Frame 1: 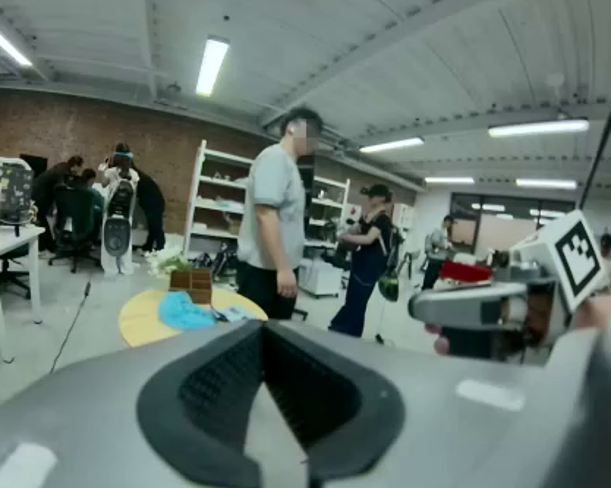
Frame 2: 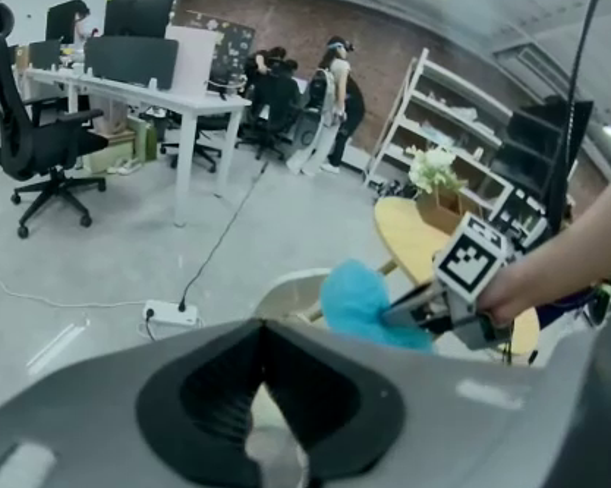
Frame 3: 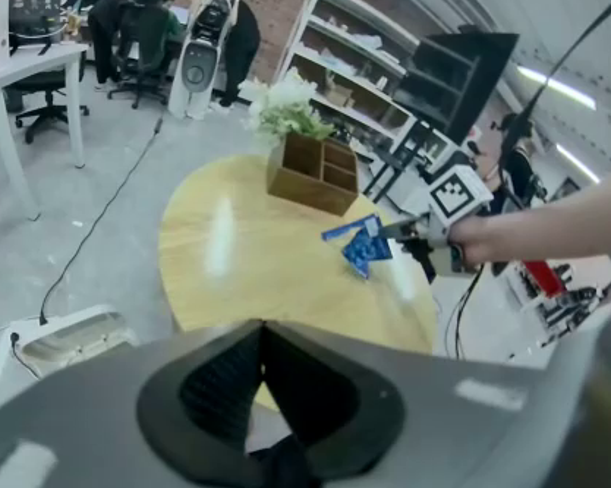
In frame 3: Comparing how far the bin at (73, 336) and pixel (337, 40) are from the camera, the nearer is the bin at (73, 336).
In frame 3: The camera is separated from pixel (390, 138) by 3.30 metres.
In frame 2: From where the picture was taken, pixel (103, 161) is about 1.18 metres away.
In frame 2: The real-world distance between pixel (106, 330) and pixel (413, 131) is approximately 3.58 metres.
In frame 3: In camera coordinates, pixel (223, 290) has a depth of 0.28 metres.
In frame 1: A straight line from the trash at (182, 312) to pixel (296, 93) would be 3.09 metres long.
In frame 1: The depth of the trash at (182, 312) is 0.72 metres.
